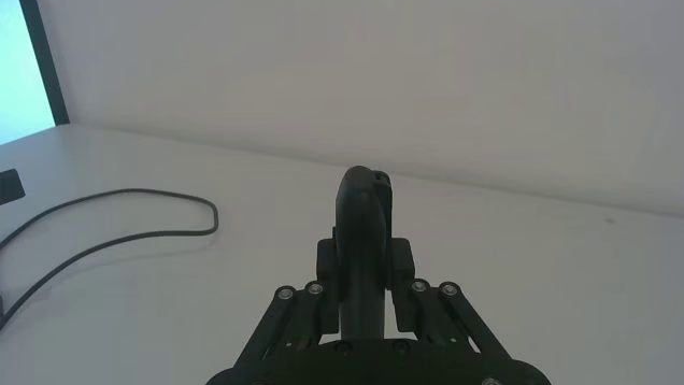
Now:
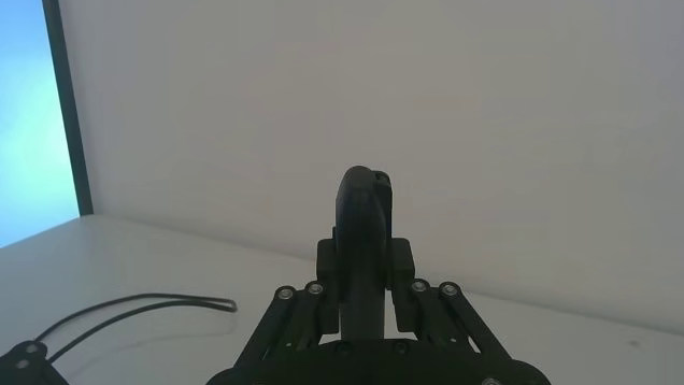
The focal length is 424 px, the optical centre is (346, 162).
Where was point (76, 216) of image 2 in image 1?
[51, 126]
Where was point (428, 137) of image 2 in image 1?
[414, 25]
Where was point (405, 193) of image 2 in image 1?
[391, 87]
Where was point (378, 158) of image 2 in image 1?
[362, 51]
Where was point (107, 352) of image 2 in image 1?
[92, 241]
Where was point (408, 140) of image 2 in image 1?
[393, 29]
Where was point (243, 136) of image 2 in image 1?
[220, 32]
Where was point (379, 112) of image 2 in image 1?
out of view
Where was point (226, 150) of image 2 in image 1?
[203, 48]
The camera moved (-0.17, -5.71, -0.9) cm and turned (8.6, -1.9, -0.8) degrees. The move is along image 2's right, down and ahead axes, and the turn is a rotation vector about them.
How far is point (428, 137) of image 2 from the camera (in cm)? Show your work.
Same point in image 1: (414, 25)
Lens distortion: small
Corrected for the turn = (414, 25) rotated by (-8.6, 1.9, 0.8) degrees = (427, 93)
Disparity in y = 93 − 137 = -44 px
Pixels from centre = 93 − 162 = -69 px
Depth = (focal length × move down − pixels from centre × move ahead) ÷ disparity = (424 × (-5.71) − (-69) × (-0.9)) ÷ (-44) = (-2421.04 − 62.1) ÷ (-44) = -2483.14 ÷ (-44) = 56.4 cm
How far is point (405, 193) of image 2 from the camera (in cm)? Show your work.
Same point in image 1: (391, 87)
Lens distortion: small
Corrected for the turn = (391, 87) rotated by (-8.6, 1.9, 0.8) degrees = (405, 152)
Disparity in y = 152 − 193 = -41 px
Pixels from centre = 152 − 162 = -10 px
Depth = (focal length × move down − pixels from centre × move ahead) ÷ disparity = (424 × (-5.71) − (-10) × (-0.9)) ÷ (-41) = (-2421.04 − 9) ÷ (-41) = -2430.04 ÷ (-41) = 59.3 cm
